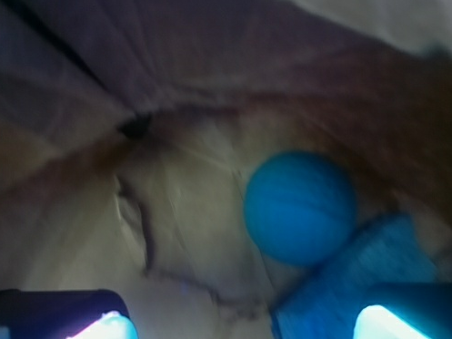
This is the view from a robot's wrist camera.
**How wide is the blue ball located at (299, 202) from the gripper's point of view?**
Roughly 3.9 centimeters.

